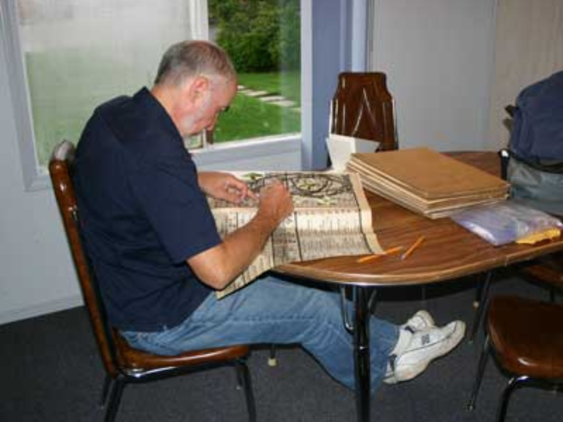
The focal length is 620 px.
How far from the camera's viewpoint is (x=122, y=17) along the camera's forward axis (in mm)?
2568

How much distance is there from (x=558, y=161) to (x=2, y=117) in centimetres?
195

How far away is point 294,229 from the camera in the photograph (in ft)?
4.81

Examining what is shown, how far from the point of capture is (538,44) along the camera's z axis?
344 centimetres

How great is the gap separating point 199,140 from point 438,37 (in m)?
1.42

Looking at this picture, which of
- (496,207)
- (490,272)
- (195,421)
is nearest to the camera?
(496,207)

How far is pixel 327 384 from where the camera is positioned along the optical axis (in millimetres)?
2172

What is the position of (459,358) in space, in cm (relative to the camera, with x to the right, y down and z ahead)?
(67, 55, 232)

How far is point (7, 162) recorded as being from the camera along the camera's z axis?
241 cm

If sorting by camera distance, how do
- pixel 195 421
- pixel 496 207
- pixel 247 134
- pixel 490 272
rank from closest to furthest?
pixel 496 207, pixel 195 421, pixel 490 272, pixel 247 134

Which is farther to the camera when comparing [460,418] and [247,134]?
[247,134]

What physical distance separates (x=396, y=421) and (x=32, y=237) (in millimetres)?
1602

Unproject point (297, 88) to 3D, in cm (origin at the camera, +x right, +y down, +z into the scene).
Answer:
(8, -63, 320)

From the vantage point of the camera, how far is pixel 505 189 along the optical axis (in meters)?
1.65

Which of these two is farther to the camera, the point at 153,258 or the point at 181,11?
the point at 181,11

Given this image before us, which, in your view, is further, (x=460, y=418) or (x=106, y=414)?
(x=460, y=418)

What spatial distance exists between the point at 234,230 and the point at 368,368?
0.48 metres

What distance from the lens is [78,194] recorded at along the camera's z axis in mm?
1453

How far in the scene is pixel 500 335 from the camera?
5.41 feet

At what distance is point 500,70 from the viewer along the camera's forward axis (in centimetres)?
355

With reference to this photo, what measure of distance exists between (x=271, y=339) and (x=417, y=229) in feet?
1.55

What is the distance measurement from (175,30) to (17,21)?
650 mm

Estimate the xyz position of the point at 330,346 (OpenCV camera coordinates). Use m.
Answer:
(0.13, 0.36, 1.65)
